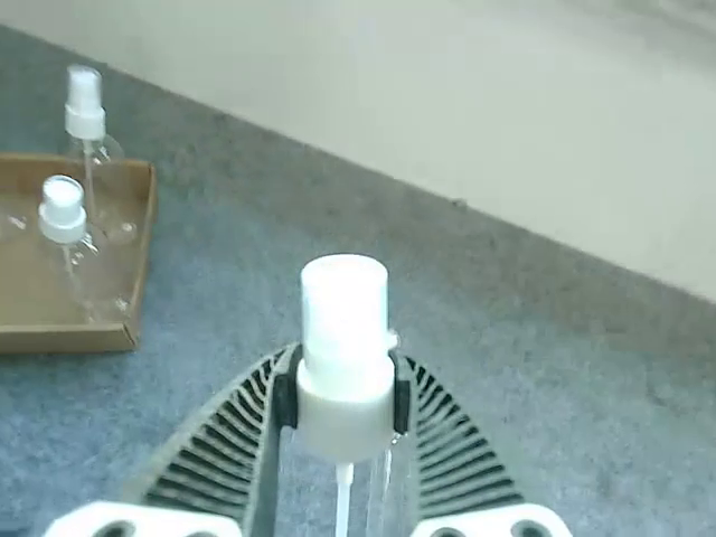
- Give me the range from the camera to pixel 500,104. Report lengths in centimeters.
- 39.9 centimeters.
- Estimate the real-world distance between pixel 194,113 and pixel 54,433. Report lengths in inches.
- 12.6 inches.
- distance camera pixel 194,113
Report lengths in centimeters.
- 51.2 centimeters.
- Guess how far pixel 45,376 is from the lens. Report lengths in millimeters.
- 362 millimeters.
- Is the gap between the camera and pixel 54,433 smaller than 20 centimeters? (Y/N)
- N.
